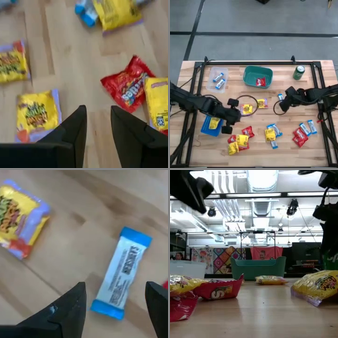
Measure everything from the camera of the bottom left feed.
Q1. Quick sanity check: is the blue-and-white bar at <121, 274> closer than 14 centimeters to the end effector tips? Answer yes or no.
A1. Yes.

